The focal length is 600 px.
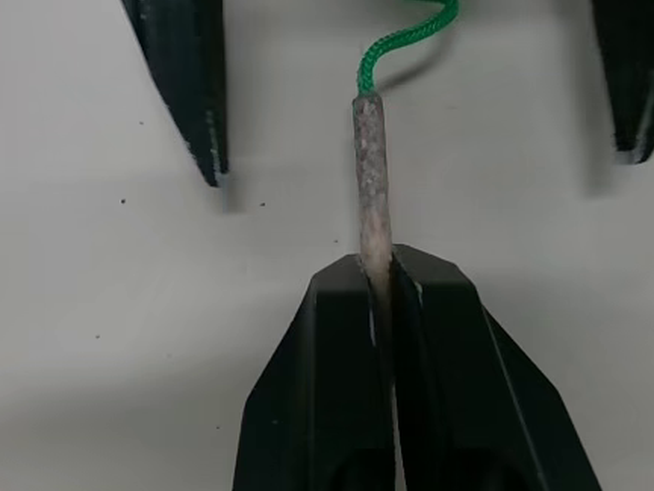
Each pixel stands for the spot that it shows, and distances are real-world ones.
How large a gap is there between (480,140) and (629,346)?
0.043 meters

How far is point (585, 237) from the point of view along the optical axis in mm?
103

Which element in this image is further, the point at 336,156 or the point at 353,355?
the point at 336,156

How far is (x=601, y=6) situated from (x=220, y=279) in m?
0.077

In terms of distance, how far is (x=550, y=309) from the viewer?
9.9 cm

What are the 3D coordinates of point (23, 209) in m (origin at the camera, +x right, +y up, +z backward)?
(-0.053, 0.006, -0.102)

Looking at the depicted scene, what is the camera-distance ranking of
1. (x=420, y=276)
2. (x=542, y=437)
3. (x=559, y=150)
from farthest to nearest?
(x=559, y=150), (x=420, y=276), (x=542, y=437)

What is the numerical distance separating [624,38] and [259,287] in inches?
2.76

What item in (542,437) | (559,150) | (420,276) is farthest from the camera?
(559,150)

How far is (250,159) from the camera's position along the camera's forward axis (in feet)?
0.342

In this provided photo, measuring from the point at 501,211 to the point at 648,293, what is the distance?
2.8 cm

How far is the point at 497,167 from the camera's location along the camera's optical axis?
0.346ft

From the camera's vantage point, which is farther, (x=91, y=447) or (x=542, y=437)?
(x=91, y=447)

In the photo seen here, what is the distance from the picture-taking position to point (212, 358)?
3.76 inches

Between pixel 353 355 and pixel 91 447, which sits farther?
pixel 91 447

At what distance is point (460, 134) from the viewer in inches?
4.21

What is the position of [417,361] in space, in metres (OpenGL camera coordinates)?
(0.011, -0.014, -0.073)

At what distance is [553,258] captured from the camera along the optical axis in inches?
3.99

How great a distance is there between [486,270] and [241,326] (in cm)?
4.2

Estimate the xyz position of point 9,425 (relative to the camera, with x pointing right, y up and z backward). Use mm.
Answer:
(-50, -28, -92)

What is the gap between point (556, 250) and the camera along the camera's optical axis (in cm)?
10.2

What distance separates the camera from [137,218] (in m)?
0.102
